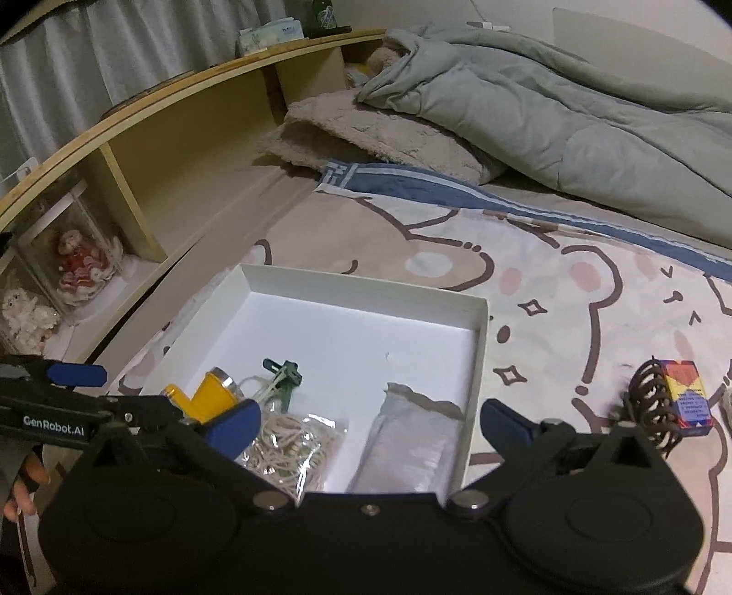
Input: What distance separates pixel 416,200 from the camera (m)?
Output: About 0.552 m.
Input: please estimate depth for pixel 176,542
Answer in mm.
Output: About 39 mm.
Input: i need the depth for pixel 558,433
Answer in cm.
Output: About 7.8 cm.
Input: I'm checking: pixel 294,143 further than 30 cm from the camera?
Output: Yes.
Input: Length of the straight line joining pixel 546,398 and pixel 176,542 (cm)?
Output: About 33.3 cm.
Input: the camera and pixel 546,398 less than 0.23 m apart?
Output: No.
